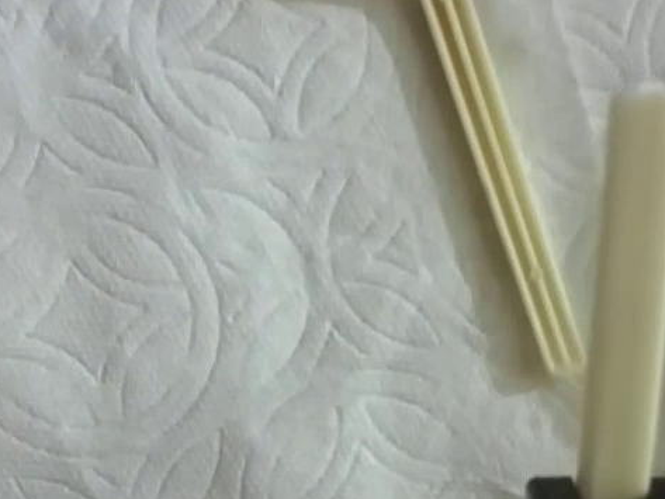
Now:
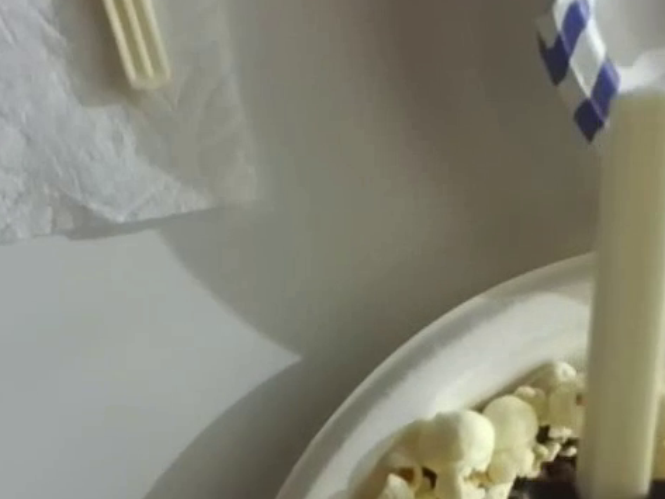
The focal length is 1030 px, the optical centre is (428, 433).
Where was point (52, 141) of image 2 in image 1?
[476, 431]
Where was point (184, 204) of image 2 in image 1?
hidden
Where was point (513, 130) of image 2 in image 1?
out of view
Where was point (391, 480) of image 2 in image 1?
out of view
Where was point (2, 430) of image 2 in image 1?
out of view
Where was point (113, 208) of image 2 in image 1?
hidden
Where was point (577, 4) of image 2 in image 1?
out of view
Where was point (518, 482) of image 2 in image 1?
out of view
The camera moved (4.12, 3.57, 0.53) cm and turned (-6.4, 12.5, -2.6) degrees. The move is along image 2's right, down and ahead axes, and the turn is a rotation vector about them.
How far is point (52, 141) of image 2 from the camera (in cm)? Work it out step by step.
Match in image 1: (476, 431)
Lens distortion: small
Corrected for the turn = (476, 431) rotated by (6.4, -12.5, 2.6) degrees = (252, 311)
Disparity in x = 252 − 52 = 200 px
Pixels from centre = 252 − 428 = -176 px
Depth = (focal length × move right − pixels from centre × move ahead) ÷ disparity = (1030 × 4.12 − (-176) × 0.53) ÷ 200 = (4243.6 − (-93.28)) ÷ 200 = 4336.88 ÷ 200 = 21.7 cm
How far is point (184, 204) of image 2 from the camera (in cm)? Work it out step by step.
Match in image 1: hidden, so can't triangulate
Depth by eye ≈ 22.5 cm
